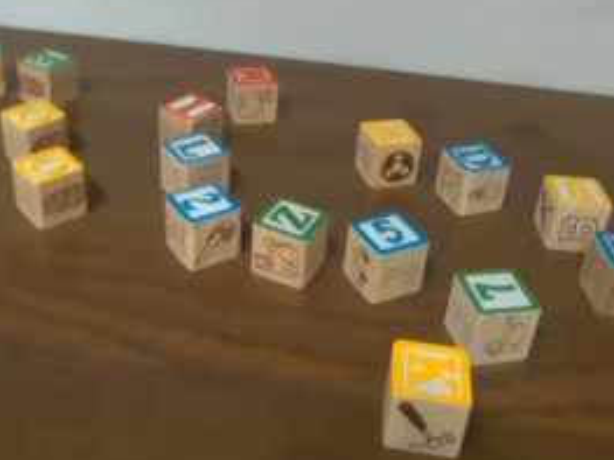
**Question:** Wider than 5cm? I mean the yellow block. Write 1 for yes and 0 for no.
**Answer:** 0

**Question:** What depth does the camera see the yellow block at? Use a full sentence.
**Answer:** The distance from the camera to the yellow block is 28.4cm.

